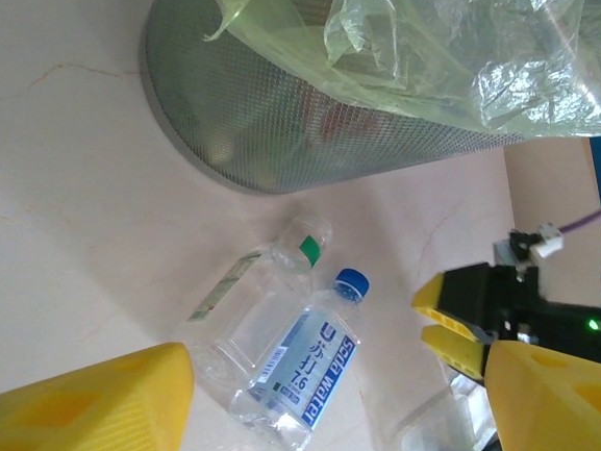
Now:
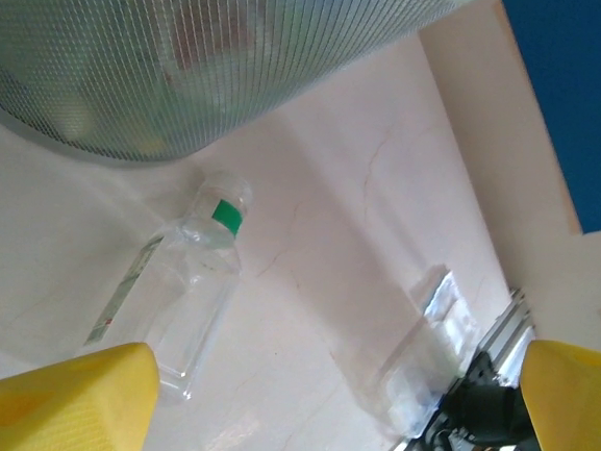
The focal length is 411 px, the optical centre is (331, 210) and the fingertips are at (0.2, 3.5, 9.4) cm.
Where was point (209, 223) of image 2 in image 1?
[296, 252]
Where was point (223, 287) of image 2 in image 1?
[297, 305]
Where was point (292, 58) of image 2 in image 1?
[398, 150]
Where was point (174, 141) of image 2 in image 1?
[287, 182]
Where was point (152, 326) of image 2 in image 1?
[242, 320]
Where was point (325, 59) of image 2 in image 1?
[422, 154]
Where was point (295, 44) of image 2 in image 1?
[404, 142]
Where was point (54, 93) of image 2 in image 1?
[220, 133]
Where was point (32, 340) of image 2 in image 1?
[150, 308]
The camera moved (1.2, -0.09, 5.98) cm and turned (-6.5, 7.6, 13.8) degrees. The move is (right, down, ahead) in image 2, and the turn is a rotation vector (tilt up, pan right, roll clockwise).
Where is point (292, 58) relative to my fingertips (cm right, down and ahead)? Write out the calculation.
In image 1: (398, 150)
Lens distortion: small
With the camera's turn undone = (398, 150) rotated by (6.5, -7.6, -13.8) degrees = (322, 95)
Shift in y = 95 - 58 = 37 px
Pixels from centre = 95 - 210 = -115 px
Depth = (focal length × move down - pixels from centre × move ahead) / shift = (411 × (-0.09) - (-115) × 5.98) / 37 = (-36.99 - (-687.7)) / 37 = 650.71 / 37 = 17.6 cm
Right of the camera = (x - centre x) × depth / focal length = (292 - 331) × 17.6 / 411 = -1.7 cm
Down from the camera = (y - centre y) × depth / focal length = (58 - 210) × 17.6 / 411 = -6.5 cm
From the fingertips = (right, down, depth) - fingertips = (-1.7, -6.5, 17.6) - (0.2, 3.5, 9.4) = (-1.9, -10.0, 8.2) cm
Would the fingertips close on that exact spot? no
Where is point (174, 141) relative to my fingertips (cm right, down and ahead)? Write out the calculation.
In image 1: (287, 182)
Lens distortion: small
With the camera's turn undone = (287, 182) rotated by (6.5, -7.6, -13.8) degrees = (219, 152)
Shift in x = 219 - 174 = 45 px
Pixels from centre = 219 - 331 = -112 px
Depth = (focal length × move right - pixels from centre × move ahead) / shift = (411 × 1.2 - (-112) × 5.98) / 45 = (493.2 - (-669.76)) / 45 = 1162.96 / 45 = 25.8 cm
Right of the camera = (x - centre x) × depth / focal length = (174 - 331) × 25.8 / 411 = -9.9 cm
Down from the camera = (y - centre y) × depth / focal length = (141 - 210) × 25.8 / 411 = -4.3 cm
From the fingertips = (right, down, depth) - fingertips = (-9.9, -4.3, 25.8) - (0.2, 3.5, 9.4) = (-10.1, -7.8, 16.4) cm
Would the fingertips close on that exact spot? no
